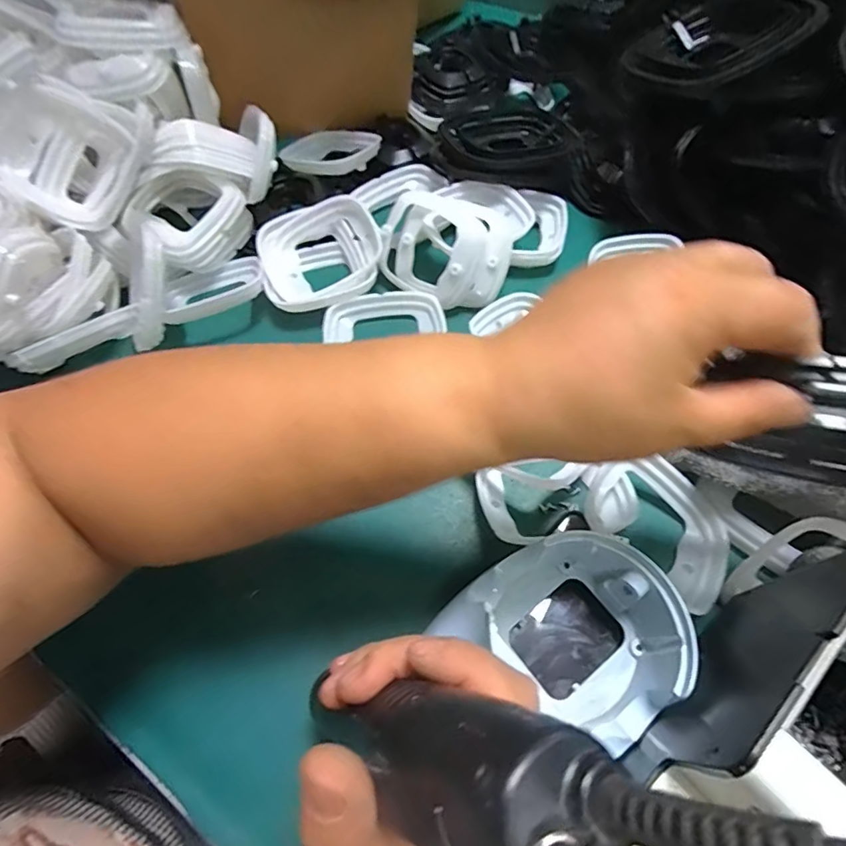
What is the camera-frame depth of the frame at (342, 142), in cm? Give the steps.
Opposite edges: (278, 153), (377, 153)
Actual span across the line of sight ≈ 11.4 cm
Span in pixels = 377 - 278 = 99 px
Focal length ≈ 490 px
Distance = focal length · actual span / span in pixels = 490 · 11.4 / 99 = 56.4 cm
